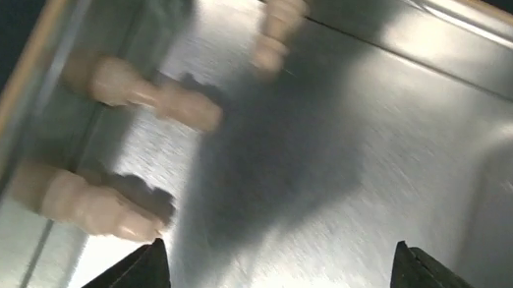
Prompt: gripper pushed 10 centimetres where it points... still short of the silver tray @ (423, 119)? (Y/N)
Response: N.

Prompt: Operator question: how far should I jog the arm left/right and up/down to center on the silver tray @ (423, 119)? Answer in centimeters.
Response: right 5.7, up 0.9

